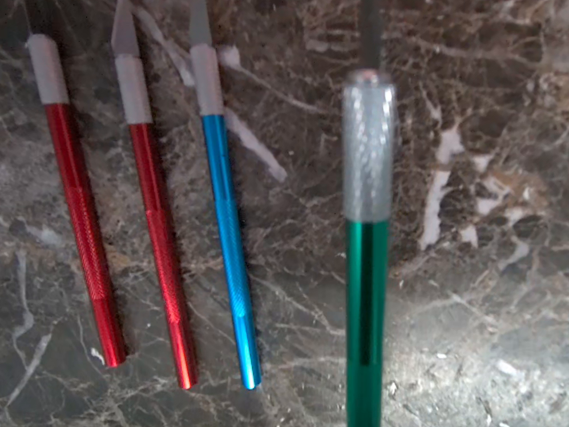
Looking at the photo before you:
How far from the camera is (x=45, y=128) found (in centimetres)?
16.8

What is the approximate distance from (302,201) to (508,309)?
3.21 inches

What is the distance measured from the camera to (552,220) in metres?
0.11

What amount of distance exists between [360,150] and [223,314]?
111 millimetres

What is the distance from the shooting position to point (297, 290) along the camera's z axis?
0.476 feet

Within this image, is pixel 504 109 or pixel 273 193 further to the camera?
pixel 273 193

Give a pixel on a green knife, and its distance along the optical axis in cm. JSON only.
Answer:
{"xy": [363, 305], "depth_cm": 7.0}

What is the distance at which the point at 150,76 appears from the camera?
152 mm

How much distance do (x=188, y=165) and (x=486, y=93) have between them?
10.6 cm

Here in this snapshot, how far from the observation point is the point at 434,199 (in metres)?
0.12

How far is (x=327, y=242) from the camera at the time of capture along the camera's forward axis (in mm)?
139

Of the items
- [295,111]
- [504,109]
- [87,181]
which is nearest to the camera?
[504,109]

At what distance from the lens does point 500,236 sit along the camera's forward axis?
119mm

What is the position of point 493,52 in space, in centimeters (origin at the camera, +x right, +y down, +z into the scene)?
(6.5, -4.7, 11.4)

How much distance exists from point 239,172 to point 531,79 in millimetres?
101

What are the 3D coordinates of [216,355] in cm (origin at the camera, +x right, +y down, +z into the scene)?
(-2.6, 5.4, 15.9)

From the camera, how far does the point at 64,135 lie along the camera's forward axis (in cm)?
15.9

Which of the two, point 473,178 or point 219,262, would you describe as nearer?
point 473,178
